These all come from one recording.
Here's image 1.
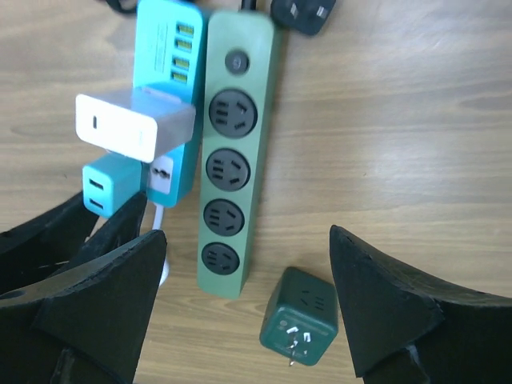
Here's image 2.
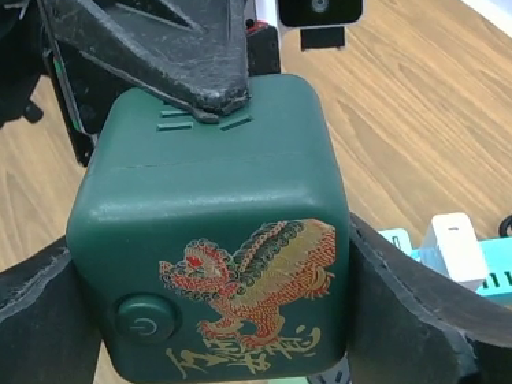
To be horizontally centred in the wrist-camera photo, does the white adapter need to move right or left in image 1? right
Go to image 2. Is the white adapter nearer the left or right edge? right
